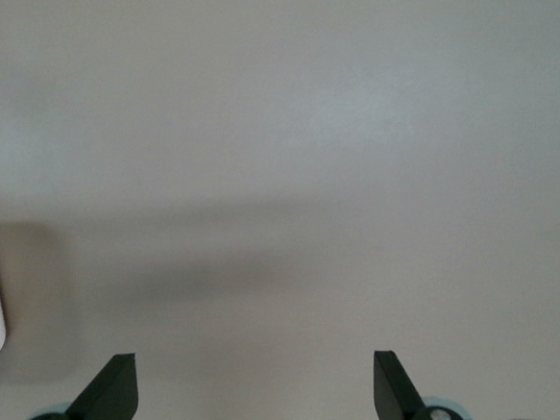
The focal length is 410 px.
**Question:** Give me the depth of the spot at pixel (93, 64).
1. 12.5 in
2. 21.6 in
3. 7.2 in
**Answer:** 2

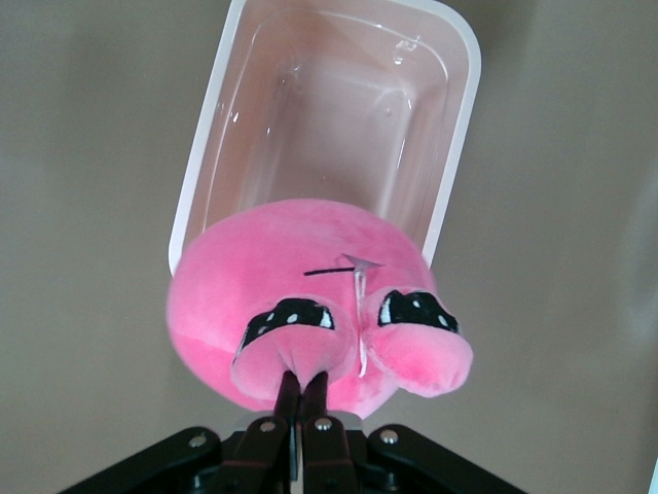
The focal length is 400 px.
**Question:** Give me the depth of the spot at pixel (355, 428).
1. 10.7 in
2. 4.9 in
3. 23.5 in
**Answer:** 2

